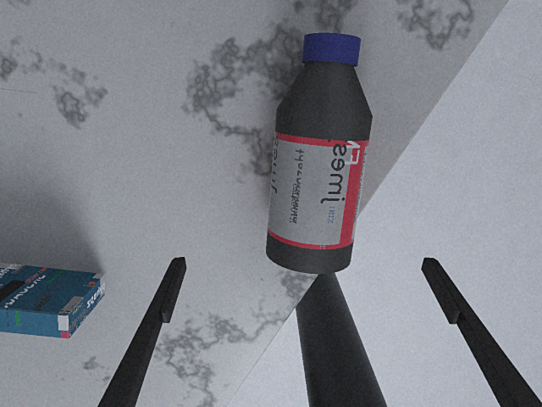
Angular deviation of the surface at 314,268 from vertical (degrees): 89
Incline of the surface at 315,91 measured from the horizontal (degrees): 37
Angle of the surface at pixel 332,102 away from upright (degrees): 61
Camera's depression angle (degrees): 73
